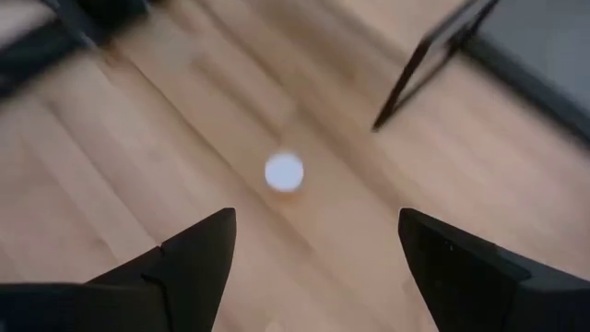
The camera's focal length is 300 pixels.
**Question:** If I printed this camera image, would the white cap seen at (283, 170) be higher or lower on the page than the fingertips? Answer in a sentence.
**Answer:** In the camera image, the white cap seen at (283, 170) appears higher than the fingertips.

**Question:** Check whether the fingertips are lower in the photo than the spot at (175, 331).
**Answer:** No.

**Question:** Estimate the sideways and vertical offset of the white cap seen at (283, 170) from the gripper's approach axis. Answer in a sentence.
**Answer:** The in-plane displacement from the gripper axis to the white cap seen at (283, 170) amounts to 2.2 centimetres left and 6.8 centimetres down.

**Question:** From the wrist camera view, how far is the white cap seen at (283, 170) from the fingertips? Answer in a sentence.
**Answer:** The fingertips are 23.6 centimetres from the white cap seen at (283, 170).

